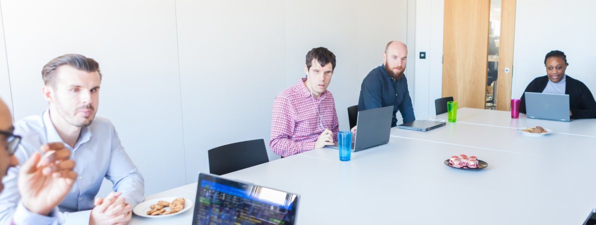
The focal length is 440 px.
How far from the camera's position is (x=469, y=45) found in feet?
18.2

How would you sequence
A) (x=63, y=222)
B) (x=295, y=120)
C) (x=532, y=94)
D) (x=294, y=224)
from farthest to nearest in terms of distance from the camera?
(x=532, y=94)
(x=295, y=120)
(x=63, y=222)
(x=294, y=224)

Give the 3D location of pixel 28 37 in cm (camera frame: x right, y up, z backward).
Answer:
(-165, 46, -272)

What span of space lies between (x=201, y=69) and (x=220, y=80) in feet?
0.73

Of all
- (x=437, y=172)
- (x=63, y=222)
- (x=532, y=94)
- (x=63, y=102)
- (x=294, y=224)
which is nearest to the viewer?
(x=294, y=224)

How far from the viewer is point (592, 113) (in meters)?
3.43

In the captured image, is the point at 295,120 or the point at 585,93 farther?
the point at 585,93

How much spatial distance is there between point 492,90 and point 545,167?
142 inches

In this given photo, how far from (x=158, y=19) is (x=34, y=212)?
2654 millimetres

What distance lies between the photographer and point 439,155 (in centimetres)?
234

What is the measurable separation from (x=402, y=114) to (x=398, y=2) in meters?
2.46

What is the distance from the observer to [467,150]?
2.46 m

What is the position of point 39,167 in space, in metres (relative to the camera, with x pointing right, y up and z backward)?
(-0.44, -0.09, -0.75)

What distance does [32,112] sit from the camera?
109 inches

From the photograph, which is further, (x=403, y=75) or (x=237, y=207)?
(x=403, y=75)

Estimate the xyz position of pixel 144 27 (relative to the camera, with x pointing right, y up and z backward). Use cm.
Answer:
(-113, 63, -327)

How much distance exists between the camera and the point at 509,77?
207 inches

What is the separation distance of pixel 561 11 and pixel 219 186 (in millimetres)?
4901

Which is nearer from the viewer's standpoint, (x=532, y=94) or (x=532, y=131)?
(x=532, y=131)

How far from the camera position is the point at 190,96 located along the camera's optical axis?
361 cm

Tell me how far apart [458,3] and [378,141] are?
369 centimetres

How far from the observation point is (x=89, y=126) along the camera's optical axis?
5.75 feet

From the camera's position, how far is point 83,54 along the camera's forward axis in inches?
117
